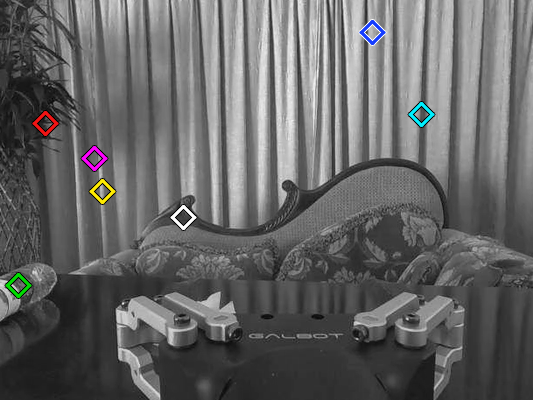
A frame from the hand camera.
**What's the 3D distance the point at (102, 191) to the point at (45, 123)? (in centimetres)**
66 cm

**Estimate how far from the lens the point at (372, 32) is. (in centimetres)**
225 cm

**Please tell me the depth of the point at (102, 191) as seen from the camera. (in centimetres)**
252 cm

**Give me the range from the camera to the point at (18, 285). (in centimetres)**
51 cm

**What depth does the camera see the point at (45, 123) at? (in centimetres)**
198 cm

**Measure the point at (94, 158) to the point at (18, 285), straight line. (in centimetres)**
225 cm

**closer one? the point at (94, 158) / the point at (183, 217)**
the point at (183, 217)

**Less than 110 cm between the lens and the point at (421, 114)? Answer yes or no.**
no

